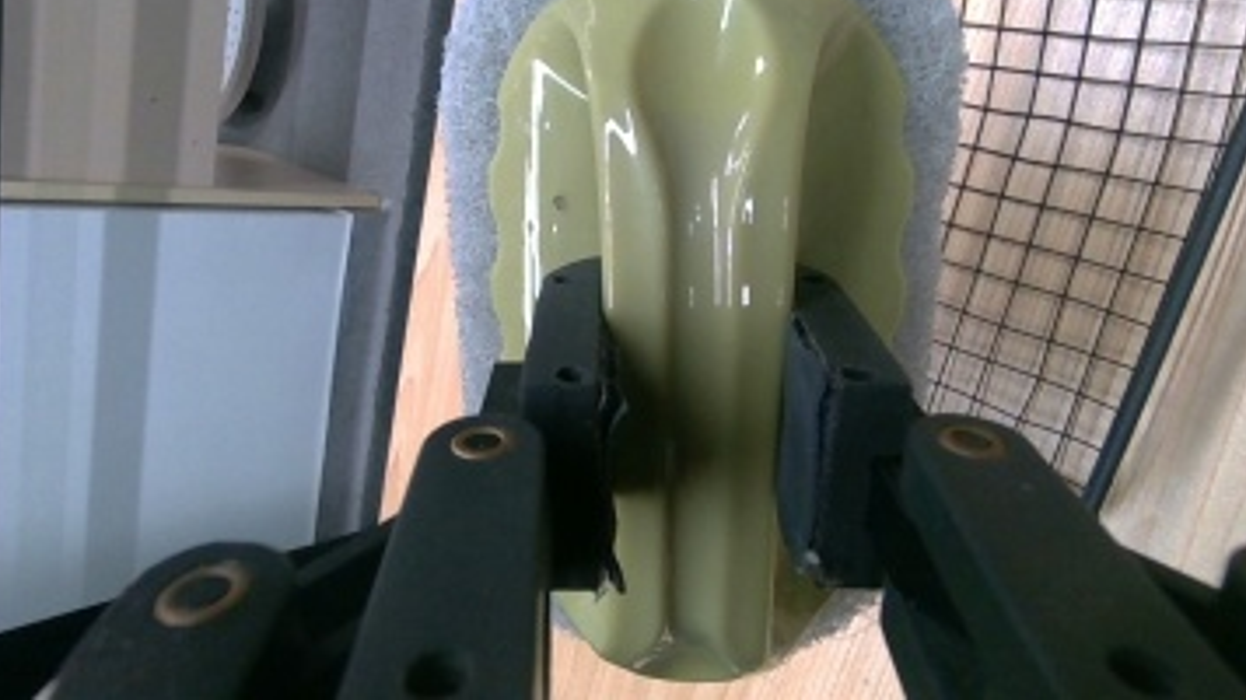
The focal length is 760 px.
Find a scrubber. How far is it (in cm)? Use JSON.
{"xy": [701, 82], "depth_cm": 8.5}
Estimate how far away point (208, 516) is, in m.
1.373
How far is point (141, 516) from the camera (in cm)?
128.6
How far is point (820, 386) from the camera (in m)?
0.079
